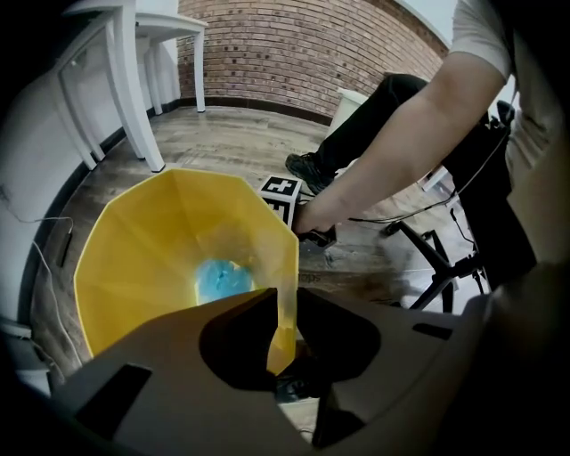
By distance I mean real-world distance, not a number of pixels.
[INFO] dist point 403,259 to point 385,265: 16 cm
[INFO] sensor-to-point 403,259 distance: 52 cm
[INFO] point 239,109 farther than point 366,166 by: 84 cm
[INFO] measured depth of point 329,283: 39 cm
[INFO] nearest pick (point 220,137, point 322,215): point 322,215
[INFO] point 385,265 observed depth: 47 cm
